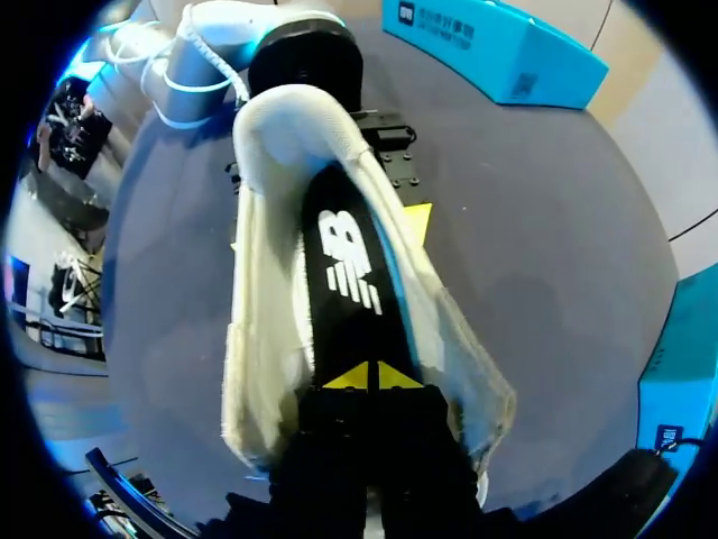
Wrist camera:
> Estimate depth: the spot at (456,82). Report lengths in millimeters.
It's roughly 233 millimetres from the lens.
> Estimate depth: the black insole seen at (342,264). Report lengths in millimeters.
It's roughly 117 millimetres from the lens.
> Estimate depth: the spot at (436,127). Report lengths in millimeters.
It's roughly 205 millimetres from the lens.
